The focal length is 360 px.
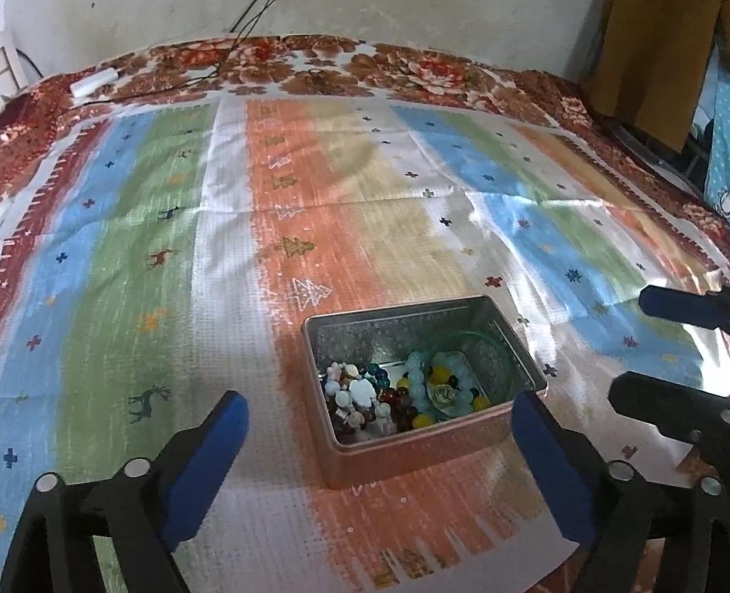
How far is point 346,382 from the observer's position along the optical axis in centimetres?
25.6

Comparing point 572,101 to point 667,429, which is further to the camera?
point 572,101

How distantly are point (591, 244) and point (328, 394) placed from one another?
1.506 feet

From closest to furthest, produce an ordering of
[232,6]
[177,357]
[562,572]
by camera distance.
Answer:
[562,572] < [177,357] < [232,6]

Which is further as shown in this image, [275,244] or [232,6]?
[232,6]

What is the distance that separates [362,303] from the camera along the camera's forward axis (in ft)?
1.058

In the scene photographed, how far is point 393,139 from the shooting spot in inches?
23.26

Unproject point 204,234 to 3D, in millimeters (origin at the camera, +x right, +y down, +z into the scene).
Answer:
(-170, -65, 354)

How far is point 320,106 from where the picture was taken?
65.8 cm

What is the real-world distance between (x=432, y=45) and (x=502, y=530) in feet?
4.153

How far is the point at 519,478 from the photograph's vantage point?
21.3 cm

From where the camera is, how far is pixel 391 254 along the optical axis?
1.244 feet

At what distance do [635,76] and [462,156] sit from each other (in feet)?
2.958

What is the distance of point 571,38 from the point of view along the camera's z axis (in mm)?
985

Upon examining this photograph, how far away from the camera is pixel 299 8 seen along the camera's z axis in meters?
0.798

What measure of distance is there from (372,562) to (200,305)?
0.237m

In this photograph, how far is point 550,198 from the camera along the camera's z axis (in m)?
0.551

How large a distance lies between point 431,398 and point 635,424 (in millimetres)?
181

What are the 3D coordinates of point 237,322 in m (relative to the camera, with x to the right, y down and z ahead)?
(-0.104, 0.021, 0.283)

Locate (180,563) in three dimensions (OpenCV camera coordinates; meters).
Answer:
(-0.108, 0.153, 0.146)

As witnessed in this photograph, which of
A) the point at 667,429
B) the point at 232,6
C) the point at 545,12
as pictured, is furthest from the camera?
the point at 545,12

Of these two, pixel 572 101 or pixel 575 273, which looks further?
pixel 572 101

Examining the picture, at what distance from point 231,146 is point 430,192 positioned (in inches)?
12.22
